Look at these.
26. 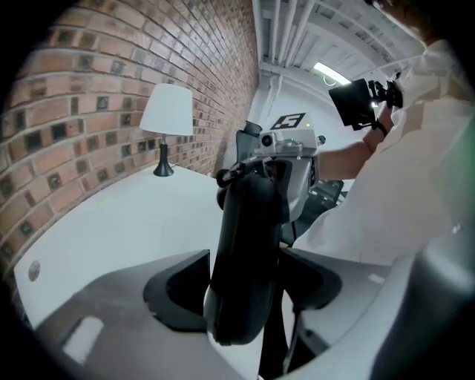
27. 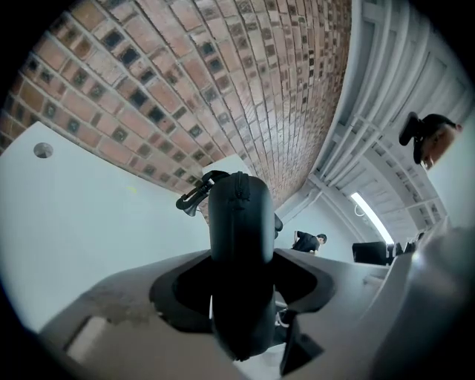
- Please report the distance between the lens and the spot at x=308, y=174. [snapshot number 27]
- Approx. 2317 millimetres.
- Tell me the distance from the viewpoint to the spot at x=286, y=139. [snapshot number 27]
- Approx. 780 millimetres.
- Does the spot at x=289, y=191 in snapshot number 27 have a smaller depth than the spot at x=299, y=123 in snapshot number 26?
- No.
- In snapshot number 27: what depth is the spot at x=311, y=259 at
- Approx. 73 millimetres.
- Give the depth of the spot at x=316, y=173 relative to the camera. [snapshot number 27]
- Approx. 2388 millimetres.
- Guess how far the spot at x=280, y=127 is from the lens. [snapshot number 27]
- Approx. 639 millimetres.
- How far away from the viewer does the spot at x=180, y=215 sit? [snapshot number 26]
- Approx. 309 millimetres.
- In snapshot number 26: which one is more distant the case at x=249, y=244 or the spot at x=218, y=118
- The spot at x=218, y=118.
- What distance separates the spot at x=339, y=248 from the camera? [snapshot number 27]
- Approx. 2038 millimetres.
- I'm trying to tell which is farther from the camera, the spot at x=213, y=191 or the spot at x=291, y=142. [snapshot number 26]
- The spot at x=213, y=191.
